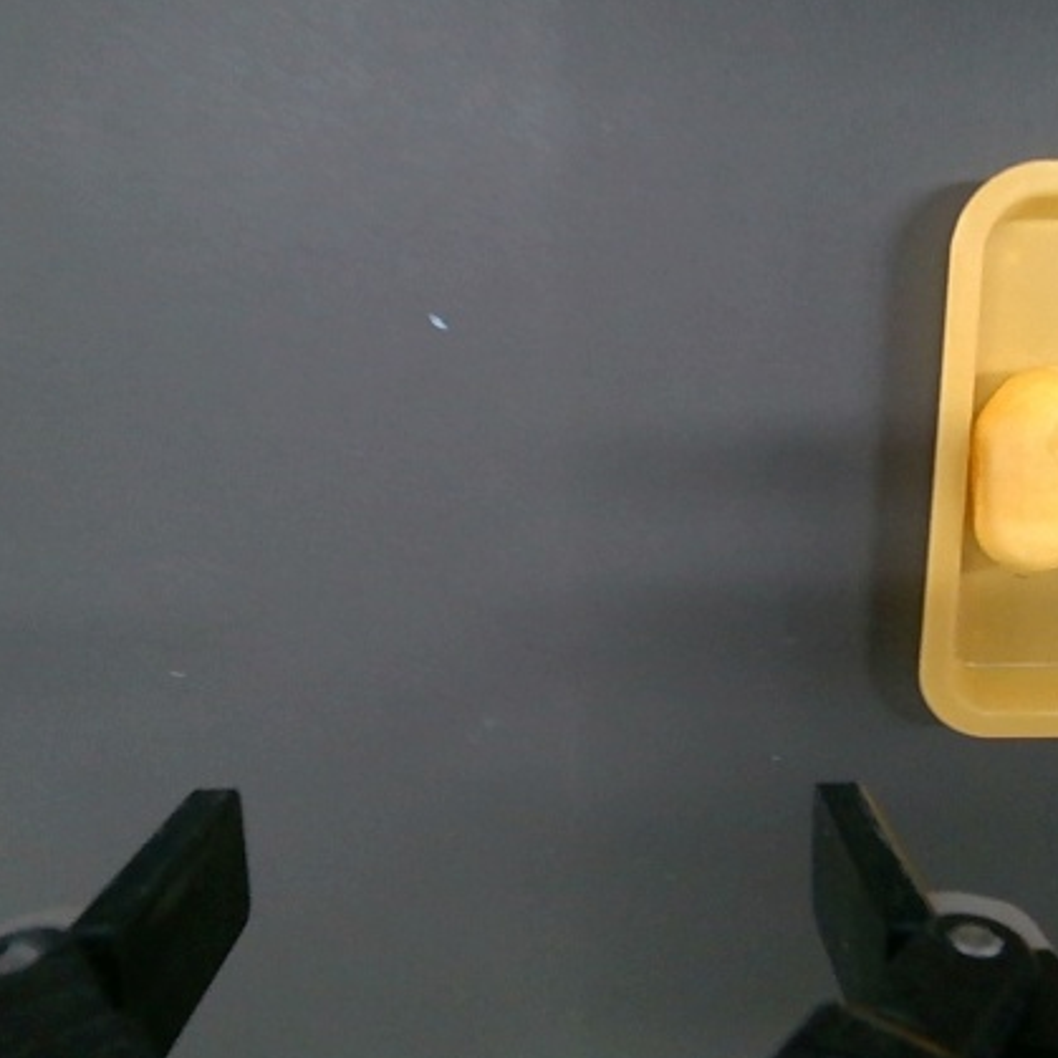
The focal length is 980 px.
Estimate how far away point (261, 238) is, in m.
0.44
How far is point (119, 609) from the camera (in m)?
0.48
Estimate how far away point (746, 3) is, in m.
0.41
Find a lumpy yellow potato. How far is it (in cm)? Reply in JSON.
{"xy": [1036, 468], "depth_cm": 40.8}
